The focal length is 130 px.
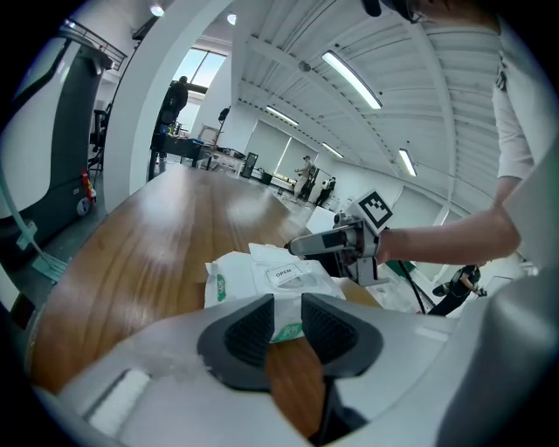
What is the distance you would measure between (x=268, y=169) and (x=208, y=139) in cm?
287.6

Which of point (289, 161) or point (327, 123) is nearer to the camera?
point (327, 123)

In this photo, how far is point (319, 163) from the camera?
19.086 feet

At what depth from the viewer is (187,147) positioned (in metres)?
0.936

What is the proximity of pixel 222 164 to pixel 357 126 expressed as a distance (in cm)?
505.7

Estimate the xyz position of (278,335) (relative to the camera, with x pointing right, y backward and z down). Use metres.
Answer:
(-0.005, -0.113, 0.112)

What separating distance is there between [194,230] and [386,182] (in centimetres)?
561.0

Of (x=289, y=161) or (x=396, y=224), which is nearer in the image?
(x=396, y=224)

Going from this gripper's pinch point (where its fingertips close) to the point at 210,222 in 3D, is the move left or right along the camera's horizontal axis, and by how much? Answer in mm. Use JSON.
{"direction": "left", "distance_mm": 185}

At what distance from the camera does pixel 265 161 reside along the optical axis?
17.836 ft

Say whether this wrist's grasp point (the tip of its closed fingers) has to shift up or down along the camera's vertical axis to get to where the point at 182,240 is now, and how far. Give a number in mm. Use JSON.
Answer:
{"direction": "up", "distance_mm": 28}

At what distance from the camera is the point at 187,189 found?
392 millimetres

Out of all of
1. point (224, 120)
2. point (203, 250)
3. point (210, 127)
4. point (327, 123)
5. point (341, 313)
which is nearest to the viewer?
point (341, 313)

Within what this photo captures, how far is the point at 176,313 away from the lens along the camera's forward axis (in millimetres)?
111

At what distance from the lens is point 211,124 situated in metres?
4.130

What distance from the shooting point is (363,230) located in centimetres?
17.8

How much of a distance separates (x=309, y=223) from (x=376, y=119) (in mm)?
2768

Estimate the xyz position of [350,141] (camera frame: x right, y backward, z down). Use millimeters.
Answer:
(2269, -3714, -2854)

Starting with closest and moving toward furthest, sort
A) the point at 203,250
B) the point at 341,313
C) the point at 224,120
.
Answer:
1. the point at 341,313
2. the point at 203,250
3. the point at 224,120

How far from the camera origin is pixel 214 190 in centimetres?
48.2

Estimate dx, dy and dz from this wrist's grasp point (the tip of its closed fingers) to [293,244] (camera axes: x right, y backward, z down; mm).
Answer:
(7, -83, -26)

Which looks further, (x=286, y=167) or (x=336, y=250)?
(x=286, y=167)

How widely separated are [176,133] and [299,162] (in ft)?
17.568

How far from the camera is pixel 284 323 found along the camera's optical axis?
117mm

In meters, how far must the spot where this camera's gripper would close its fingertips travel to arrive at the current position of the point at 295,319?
0.048

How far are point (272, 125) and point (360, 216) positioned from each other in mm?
6218

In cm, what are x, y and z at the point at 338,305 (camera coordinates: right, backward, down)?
(3.7, -7.8, 5.3)
